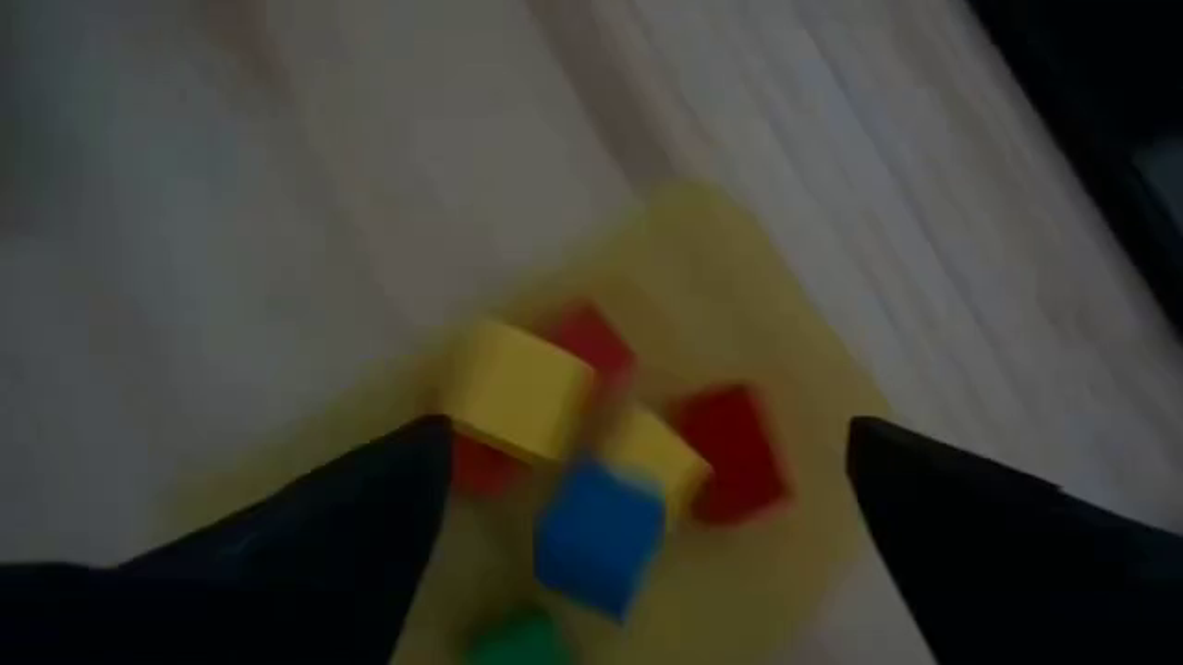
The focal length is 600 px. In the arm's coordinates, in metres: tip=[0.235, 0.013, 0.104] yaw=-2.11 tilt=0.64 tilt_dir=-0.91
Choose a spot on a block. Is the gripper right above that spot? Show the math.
Block: pixel (601, 523)
Where the gripper would land: (570, 451)
Gap right in the image ≈ 0.010 m
Gap up in the image ≈ -0.021 m
Image right, in the arm's axes = (cos(yaw), sin(yaw)) = (cos(-2.11), sin(-2.11)) = (-0.513, -0.858)
Image up, in the arm's axes = (-sin(yaw), cos(yaw)) = (0.858, -0.513)
Move = gap right × image right + gap up × image up = 0.010 × (-0.513, -0.858) + (-0.021) × (0.858, -0.513) = (-0.023, 0.002) m
Goal = tip + move = (0.235, 0.013) + (-0.023, 0.002) = (0.212, 0.015) m
Length of the move = √((-0.023)² + 0.002²) = 0.023 m
Lined up (within 0.02 m)? 0.023 ≥ 0.02, so no
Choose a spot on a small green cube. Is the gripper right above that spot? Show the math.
Small green cube: pixel (520, 638)
Where the gripper would land: (570, 451)
Gap right in the image ≈ -0.010 m
Gap up in the image ≈ -0.055 m
Image right, in the arm's axes = (cos(yaw), sin(yaw)) = (cos(-2.11), sin(-2.11)) = (-0.513, -0.858)
Image up, in the arm's axes = (-sin(yaw), cos(yaw)) = (0.858, -0.513)
Move = gap right × image right + gap up × image up = -0.010 × (-0.513, -0.858) + (-0.055) × (0.858, -0.513) = (-0.042, 0.037) m
Goal = tip + move = (0.235, 0.013) + (-0.042, 0.037) = (0.193, 0.050) m
Length of the move = √((-0.042)² + 0.037²) = 0.056 m
Lined up (within 0.02 m)? 0.056 ≥ 0.02, so no
